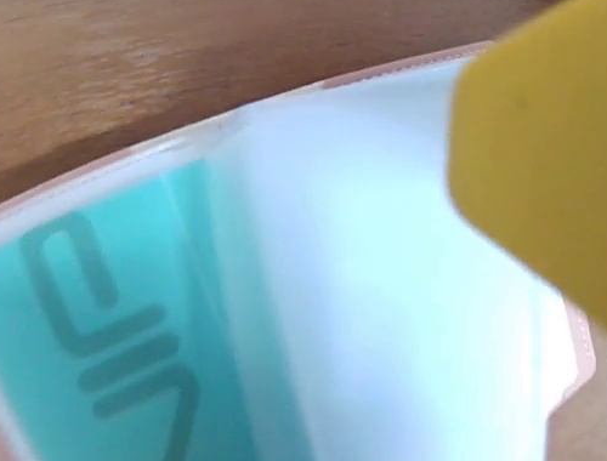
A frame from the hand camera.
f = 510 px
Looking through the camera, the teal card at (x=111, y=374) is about 80 mm away.
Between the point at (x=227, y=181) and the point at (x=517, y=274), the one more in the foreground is the point at (x=227, y=181).
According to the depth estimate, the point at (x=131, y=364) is 81 mm from the camera.
